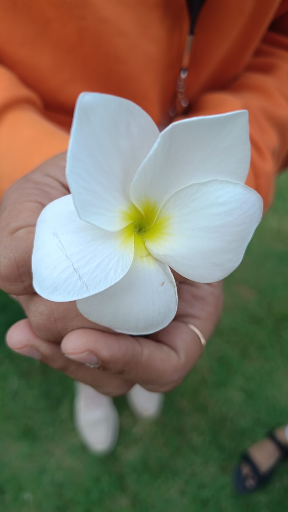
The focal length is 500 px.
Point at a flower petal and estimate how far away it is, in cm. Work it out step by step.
Location: (106, 156)
Endpoints: (97, 224), (114, 96)
Apparent span = √((114 − 97)² + (224 − 96)²) = 129 px
Actual span ≈ 5.9 cm
Distance = focal length × actual span / apparent span = 500 × 5.9 / 129 = 22.9 cm
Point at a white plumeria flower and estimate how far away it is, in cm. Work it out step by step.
Location: (144, 211)
Endpoints: (69, 299), (241, 111)
Apparent span = √((241 − 69)² + (299 − 111)²) = 255 px
Actual span ≈ 12.3 cm
Distance = focal length × actual span / apparent span = 500 × 12.3 / 255 = 24.1 cm
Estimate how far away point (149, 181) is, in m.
0.243
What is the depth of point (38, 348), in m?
0.347
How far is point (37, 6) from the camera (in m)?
0.362
